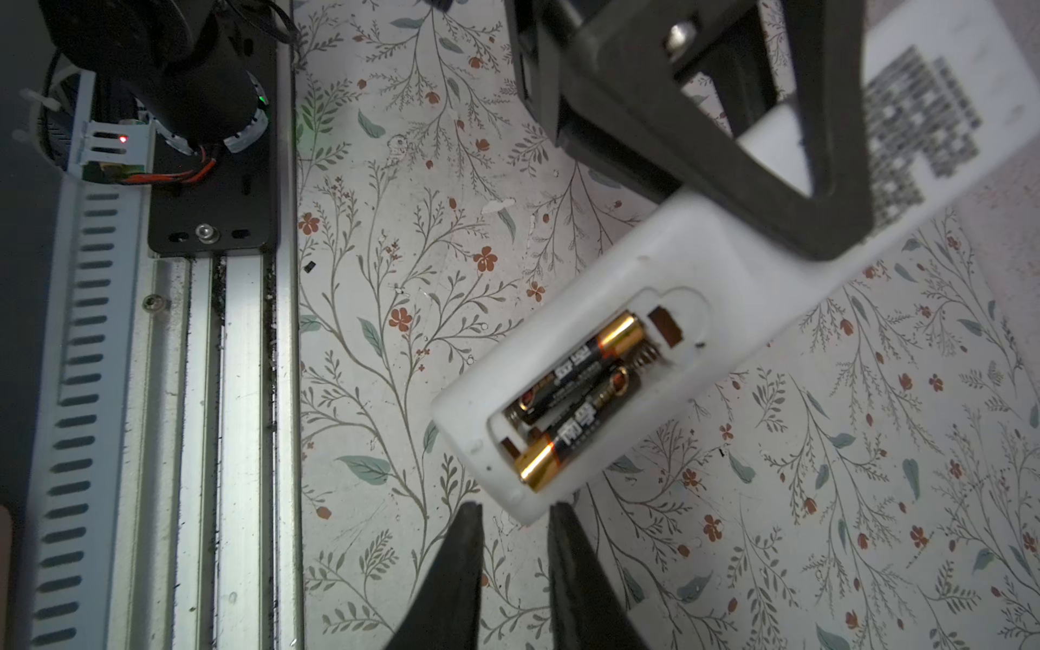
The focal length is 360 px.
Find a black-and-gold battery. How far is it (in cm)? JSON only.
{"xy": [539, 463], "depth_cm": 10.1}
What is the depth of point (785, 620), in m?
0.27
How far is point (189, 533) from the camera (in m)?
0.20
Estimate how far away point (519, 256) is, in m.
0.29
